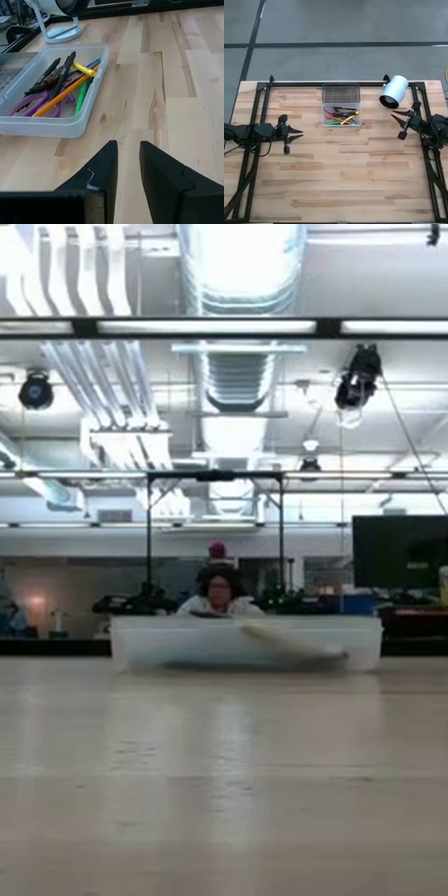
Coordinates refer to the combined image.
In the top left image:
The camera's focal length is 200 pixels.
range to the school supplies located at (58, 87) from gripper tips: 22 centimetres
